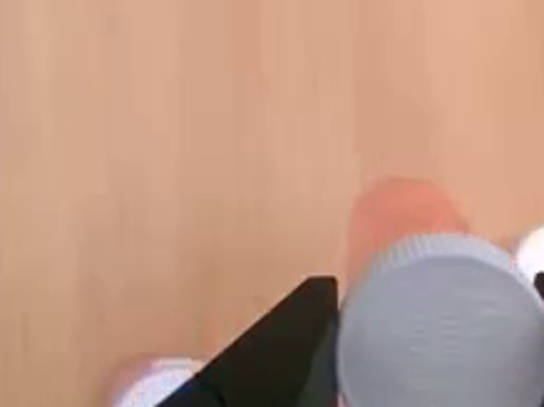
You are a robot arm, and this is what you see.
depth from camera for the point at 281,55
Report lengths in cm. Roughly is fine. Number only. 24
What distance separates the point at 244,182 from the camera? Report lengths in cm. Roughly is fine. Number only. 23
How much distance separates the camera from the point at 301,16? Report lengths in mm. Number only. 238
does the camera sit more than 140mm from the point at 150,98 Yes
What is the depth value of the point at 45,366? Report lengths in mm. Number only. 212
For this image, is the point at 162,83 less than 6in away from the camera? No
